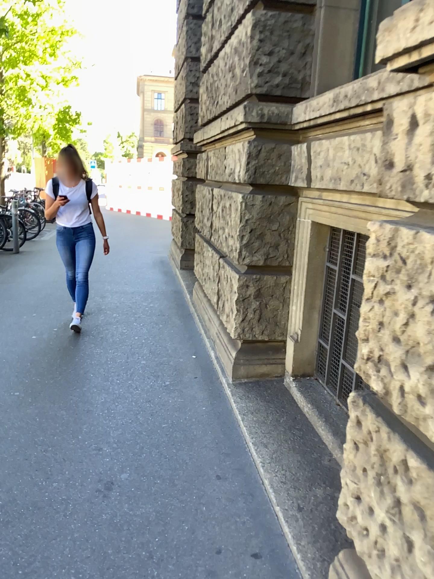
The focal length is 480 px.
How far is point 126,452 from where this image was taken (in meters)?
2.48

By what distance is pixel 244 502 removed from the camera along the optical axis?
2117 millimetres

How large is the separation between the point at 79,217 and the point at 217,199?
4.79 feet

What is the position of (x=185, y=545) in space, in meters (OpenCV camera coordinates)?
(-0.13, 1.00, 1.87)

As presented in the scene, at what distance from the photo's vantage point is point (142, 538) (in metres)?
1.90

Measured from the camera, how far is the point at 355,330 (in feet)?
8.28

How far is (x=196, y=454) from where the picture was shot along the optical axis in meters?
2.47

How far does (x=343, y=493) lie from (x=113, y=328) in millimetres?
3307

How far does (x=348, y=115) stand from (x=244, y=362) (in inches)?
67.0

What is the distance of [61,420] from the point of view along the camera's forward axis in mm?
2777

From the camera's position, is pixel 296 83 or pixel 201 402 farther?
pixel 201 402

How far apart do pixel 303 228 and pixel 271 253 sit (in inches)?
10.0

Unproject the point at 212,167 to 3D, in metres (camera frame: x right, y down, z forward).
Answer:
(-0.04, -0.94, 3.76)

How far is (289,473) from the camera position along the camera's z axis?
2250mm

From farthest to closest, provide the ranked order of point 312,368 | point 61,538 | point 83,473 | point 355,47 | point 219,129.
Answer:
point 219,129, point 312,368, point 355,47, point 83,473, point 61,538

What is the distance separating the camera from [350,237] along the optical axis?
8.55 feet

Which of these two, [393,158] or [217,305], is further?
[217,305]

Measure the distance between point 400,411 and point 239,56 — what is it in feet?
8.65

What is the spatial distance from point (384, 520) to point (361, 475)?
0.14 metres

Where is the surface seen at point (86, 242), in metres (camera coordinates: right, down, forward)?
(-1.21, -0.42, 4.39)

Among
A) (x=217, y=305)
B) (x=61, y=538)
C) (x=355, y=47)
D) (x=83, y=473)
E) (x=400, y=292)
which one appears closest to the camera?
(x=400, y=292)

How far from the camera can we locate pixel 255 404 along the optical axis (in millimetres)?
2920
